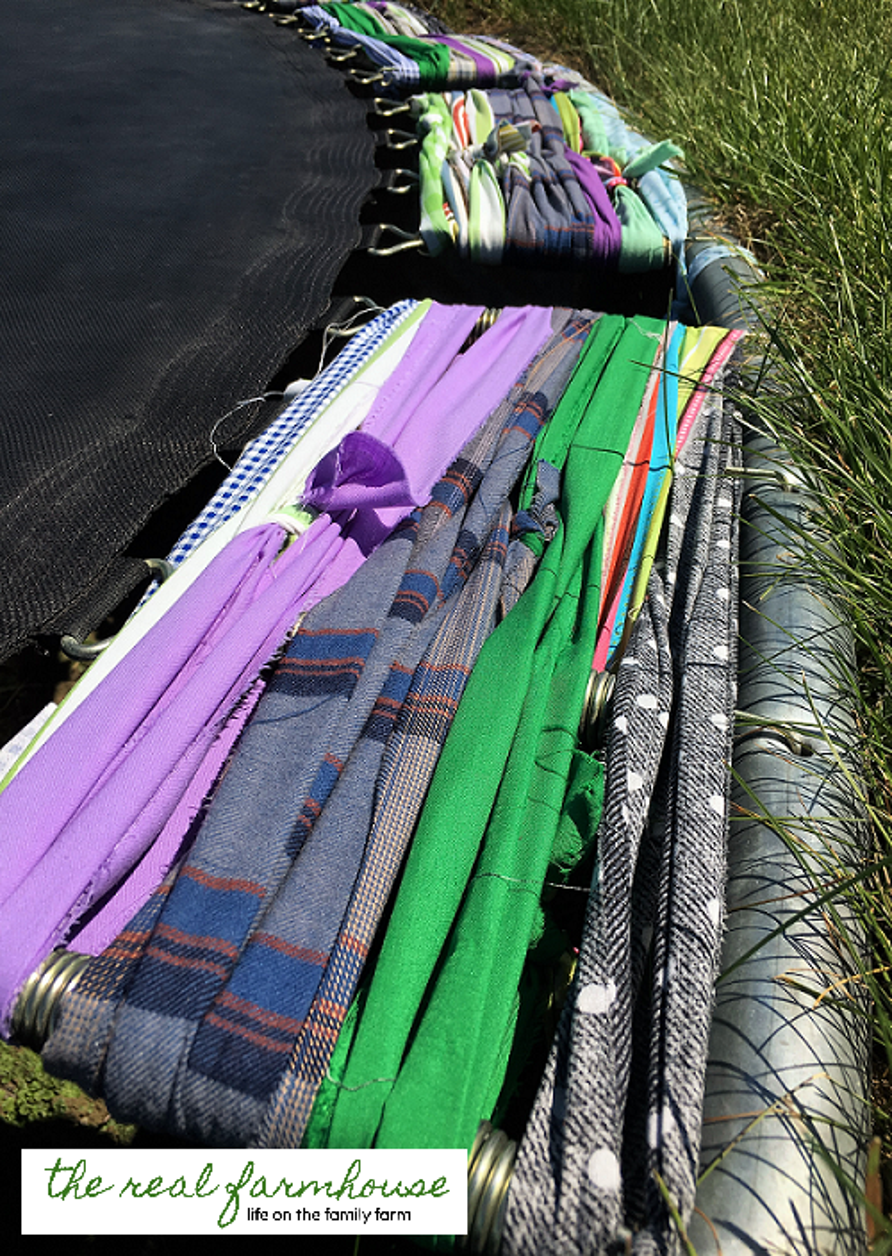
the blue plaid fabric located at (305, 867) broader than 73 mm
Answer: no
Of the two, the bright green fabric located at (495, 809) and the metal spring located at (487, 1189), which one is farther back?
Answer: bright green fabric
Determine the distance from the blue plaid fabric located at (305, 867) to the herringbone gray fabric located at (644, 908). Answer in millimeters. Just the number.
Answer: 107
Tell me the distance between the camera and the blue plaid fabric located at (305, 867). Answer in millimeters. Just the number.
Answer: 342
